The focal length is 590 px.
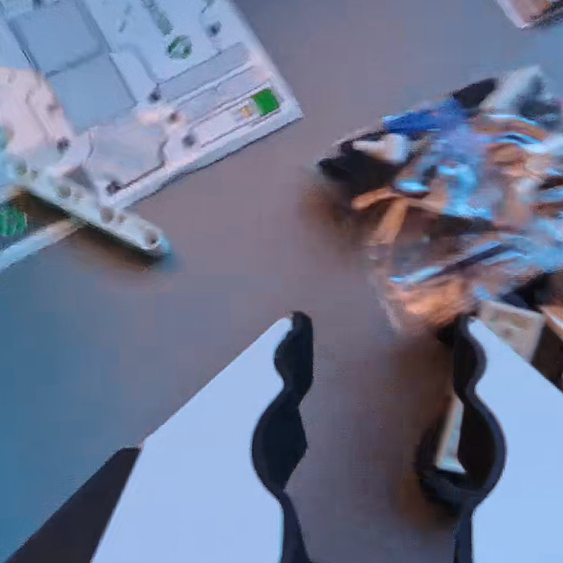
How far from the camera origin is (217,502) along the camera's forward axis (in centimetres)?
8.2

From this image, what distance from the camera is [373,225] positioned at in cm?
19.9

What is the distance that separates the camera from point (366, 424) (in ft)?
0.57

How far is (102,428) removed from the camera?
0.612 ft

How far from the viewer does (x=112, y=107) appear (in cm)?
22.9

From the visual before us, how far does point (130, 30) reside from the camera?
0.24 meters

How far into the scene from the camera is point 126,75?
233mm
